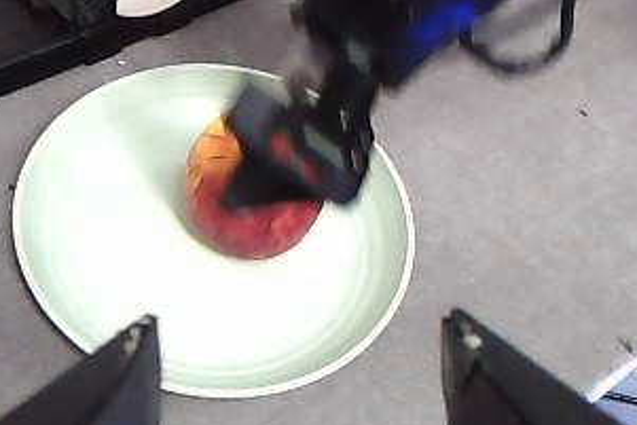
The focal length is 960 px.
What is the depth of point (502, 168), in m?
0.566
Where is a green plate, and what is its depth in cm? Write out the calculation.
Location: (252, 328)
Edges: (48, 127), (371, 342)
Size in pixels = √((371 - 48)² + (342 - 127)²) = 388 px
Real size ≈ 19.9 cm
Distance from the camera = focal length · real size / size in pixels = 960 · 19.9 / 388 = 49.2 cm
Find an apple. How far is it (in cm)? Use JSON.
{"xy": [252, 233], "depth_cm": 46.7}
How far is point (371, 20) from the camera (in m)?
0.378
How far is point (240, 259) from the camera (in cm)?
49.2
